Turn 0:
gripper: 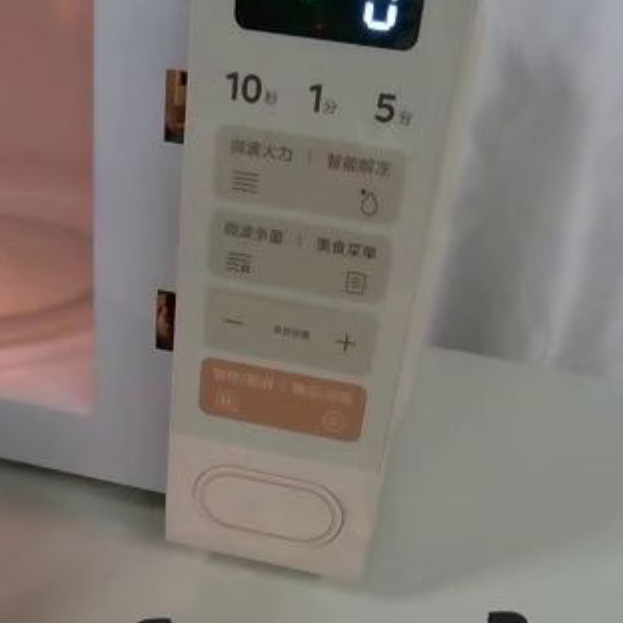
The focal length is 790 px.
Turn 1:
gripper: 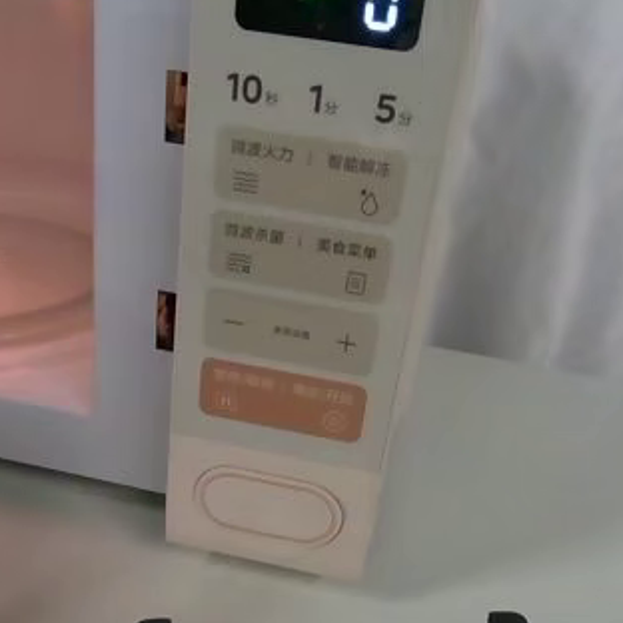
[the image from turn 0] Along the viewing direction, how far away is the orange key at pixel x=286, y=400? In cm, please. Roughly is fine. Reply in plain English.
By my estimate, the orange key at pixel x=286, y=400 is 28 cm from the camera.
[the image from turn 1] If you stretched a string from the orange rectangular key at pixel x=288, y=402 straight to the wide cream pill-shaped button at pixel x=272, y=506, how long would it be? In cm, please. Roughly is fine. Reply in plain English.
The distance of the orange rectangular key at pixel x=288, y=402 from the wide cream pill-shaped button at pixel x=272, y=506 is about 5 cm.
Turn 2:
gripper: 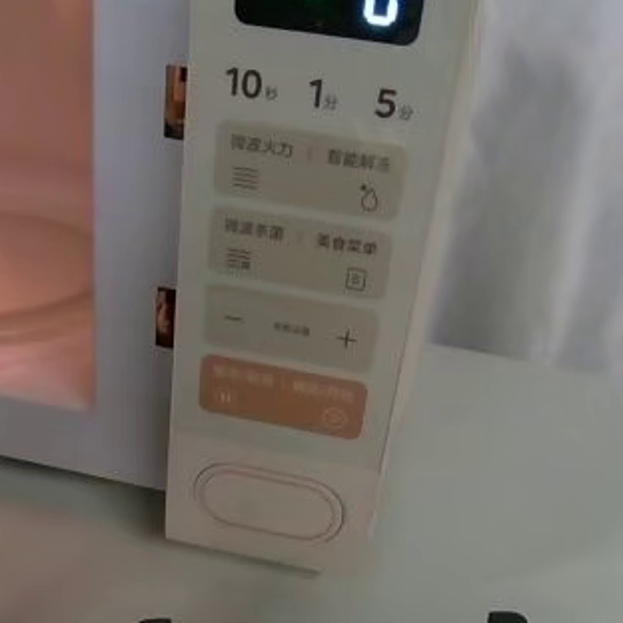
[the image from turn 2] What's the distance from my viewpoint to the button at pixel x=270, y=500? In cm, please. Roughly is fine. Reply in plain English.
The button at pixel x=270, y=500 sits 30 cm from the camera.
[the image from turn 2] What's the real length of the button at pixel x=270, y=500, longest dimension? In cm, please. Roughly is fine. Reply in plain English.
The maximum extent of the button at pixel x=270, y=500 is roughly 6 cm.
